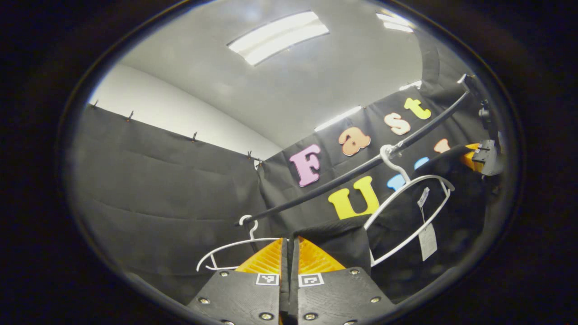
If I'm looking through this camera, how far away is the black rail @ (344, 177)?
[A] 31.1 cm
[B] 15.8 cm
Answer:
A
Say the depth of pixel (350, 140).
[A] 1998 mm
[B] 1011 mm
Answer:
B
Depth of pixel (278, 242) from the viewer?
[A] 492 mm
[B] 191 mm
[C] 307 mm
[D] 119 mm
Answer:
D
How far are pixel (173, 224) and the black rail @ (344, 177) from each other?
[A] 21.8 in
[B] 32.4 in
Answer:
B
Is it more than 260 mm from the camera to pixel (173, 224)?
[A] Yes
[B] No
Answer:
A
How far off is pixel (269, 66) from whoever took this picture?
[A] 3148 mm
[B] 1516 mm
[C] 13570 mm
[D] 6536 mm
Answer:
B
